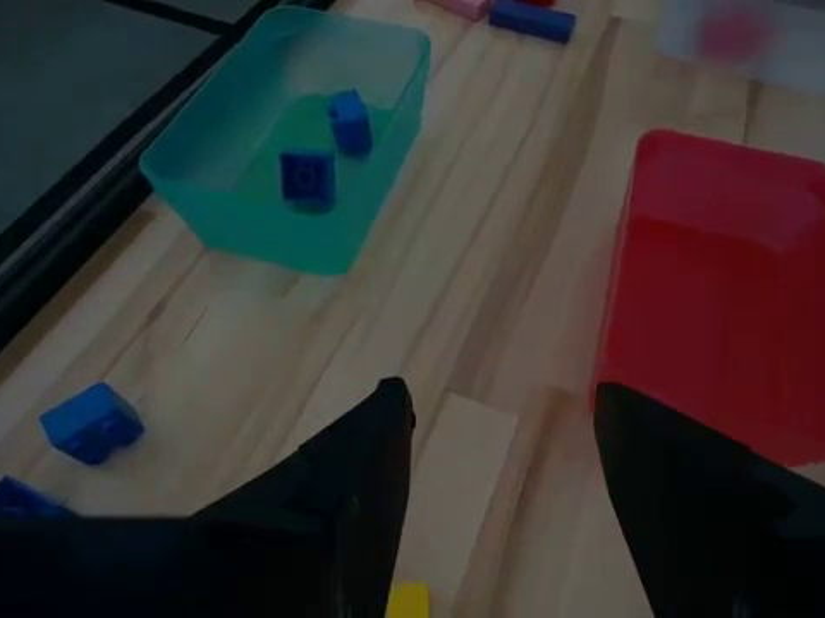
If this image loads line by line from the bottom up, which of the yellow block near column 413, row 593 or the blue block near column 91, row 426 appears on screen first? the yellow block
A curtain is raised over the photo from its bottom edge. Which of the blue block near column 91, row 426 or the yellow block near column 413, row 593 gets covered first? the yellow block
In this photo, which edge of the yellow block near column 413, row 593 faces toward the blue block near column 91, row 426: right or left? left
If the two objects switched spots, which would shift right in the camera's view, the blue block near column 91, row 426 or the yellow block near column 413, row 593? the blue block
